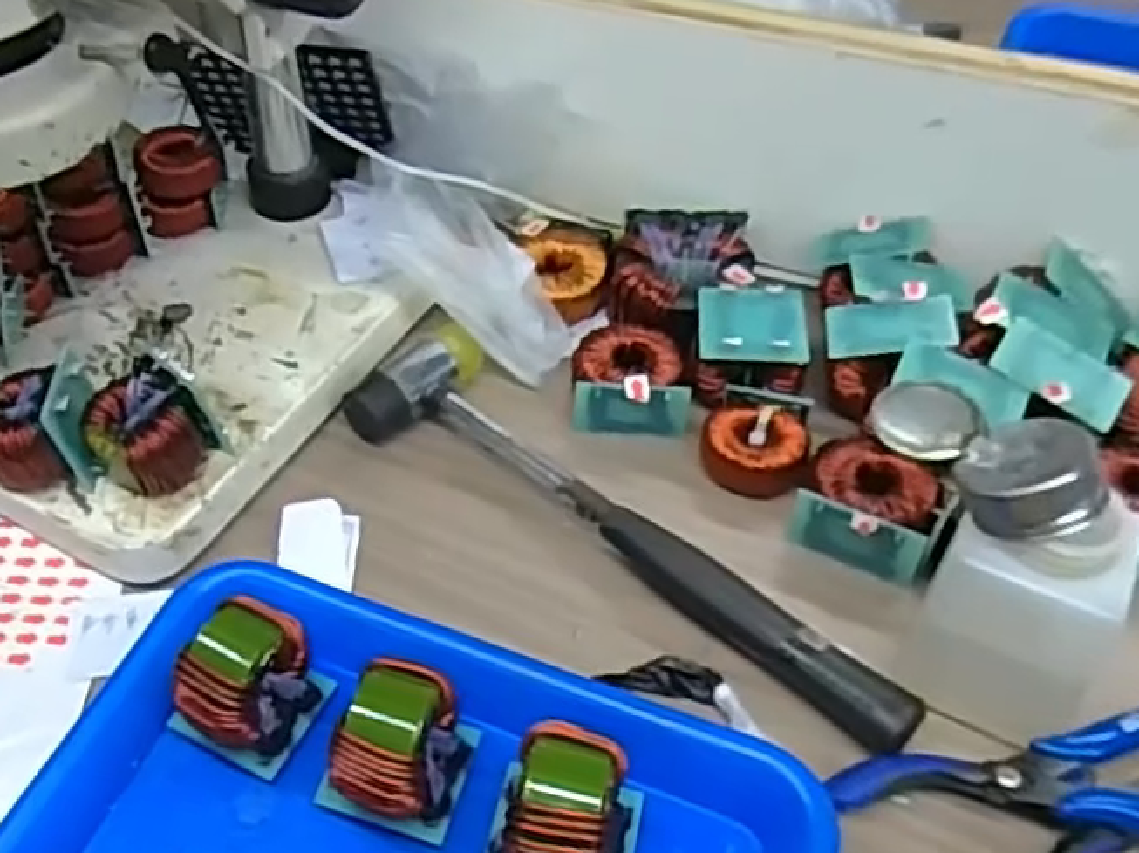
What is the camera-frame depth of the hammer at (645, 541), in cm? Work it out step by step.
Edge pixels: (389, 355), (882, 753)
Physical size parallel to the image plane ≈ 26.2 cm
Size in the image = sqrt((882 - 389)^2 + (753 - 355)^2) = 634 px
Focal length ≈ 1130 px
Depth = focal length * physical size / size in the image = 1130 * 26.2 / 634 = 46.7 cm
